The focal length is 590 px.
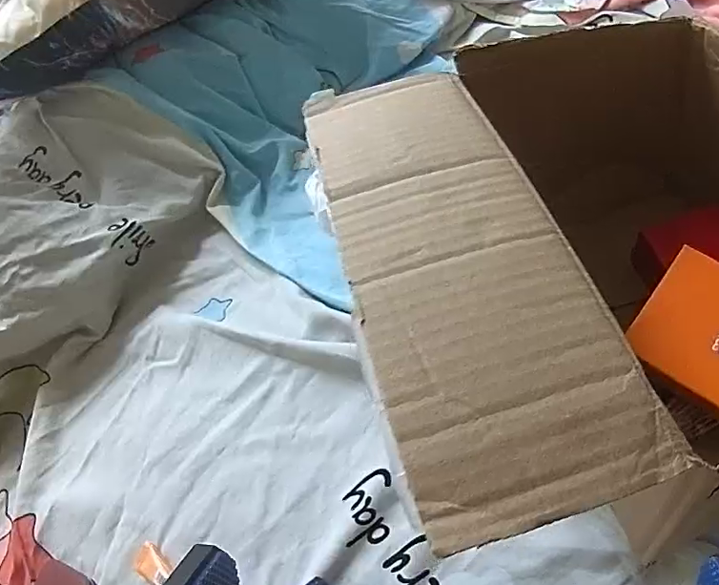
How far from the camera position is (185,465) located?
398 mm

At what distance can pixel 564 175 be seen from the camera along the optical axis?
374 millimetres

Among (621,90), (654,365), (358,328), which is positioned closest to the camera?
(358,328)

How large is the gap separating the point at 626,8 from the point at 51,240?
0.621m

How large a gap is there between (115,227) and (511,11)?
466 mm

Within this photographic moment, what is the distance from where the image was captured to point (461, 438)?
163 mm

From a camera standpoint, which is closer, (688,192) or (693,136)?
(693,136)

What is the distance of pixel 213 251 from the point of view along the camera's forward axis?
0.514 metres

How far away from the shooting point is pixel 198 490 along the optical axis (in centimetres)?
38.3

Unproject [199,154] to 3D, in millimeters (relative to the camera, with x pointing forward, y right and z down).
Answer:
(525, -150, -130)

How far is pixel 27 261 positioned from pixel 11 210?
0.175 ft

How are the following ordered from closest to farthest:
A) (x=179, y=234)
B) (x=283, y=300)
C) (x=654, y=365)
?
(x=654, y=365) → (x=283, y=300) → (x=179, y=234)

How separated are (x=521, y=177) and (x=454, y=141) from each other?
0.038 m

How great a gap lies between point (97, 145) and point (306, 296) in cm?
27.2

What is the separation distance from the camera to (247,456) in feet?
1.268

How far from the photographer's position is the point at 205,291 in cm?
49.3

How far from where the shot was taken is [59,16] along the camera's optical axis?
469mm

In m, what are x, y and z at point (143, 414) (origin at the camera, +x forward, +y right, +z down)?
(0.437, -0.173, 0.089)

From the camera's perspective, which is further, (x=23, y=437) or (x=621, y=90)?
(x=23, y=437)

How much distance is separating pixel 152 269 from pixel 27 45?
0.261 meters

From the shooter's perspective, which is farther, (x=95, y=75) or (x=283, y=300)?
(x=95, y=75)

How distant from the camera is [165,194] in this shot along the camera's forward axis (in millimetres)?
519

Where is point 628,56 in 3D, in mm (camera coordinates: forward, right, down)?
(313, 155, -151)
